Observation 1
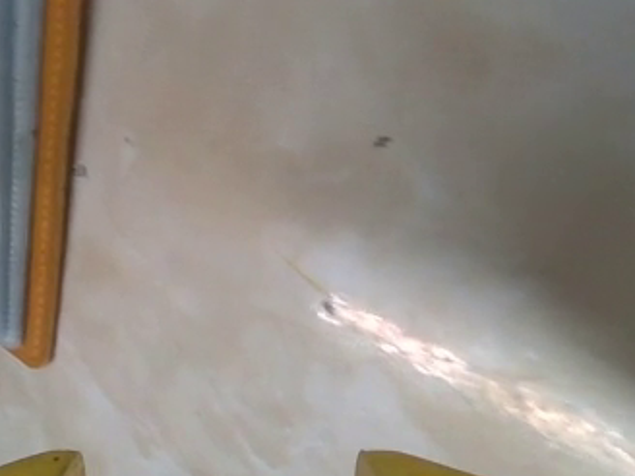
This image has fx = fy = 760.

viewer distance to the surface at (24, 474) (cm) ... 8.1
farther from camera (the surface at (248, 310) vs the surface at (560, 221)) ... surface at (248, 310)
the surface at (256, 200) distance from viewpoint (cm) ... 14.6
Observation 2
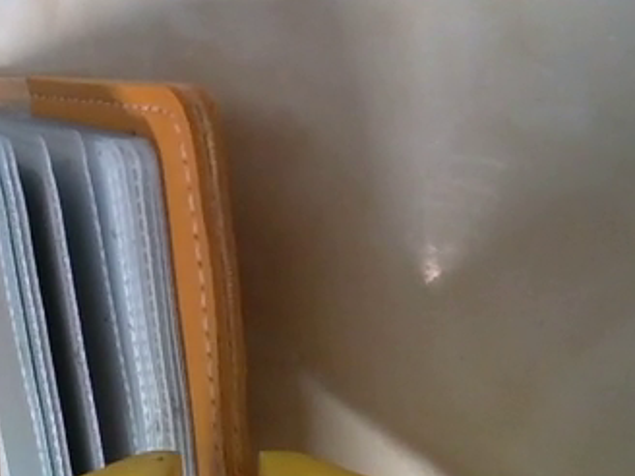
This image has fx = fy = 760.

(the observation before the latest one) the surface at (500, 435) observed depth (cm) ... 12.8
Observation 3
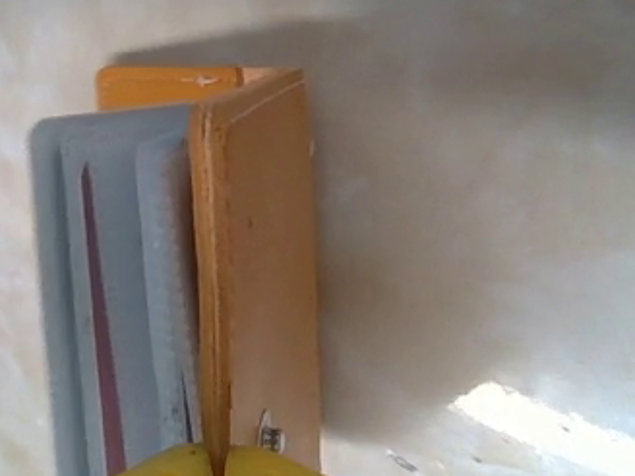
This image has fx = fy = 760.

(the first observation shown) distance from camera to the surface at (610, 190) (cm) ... 11.2
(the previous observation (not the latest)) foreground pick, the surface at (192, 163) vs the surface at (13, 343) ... surface at (192, 163)
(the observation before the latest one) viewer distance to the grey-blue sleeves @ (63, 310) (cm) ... 11.5
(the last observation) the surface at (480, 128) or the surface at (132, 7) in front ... surface at (480, 128)
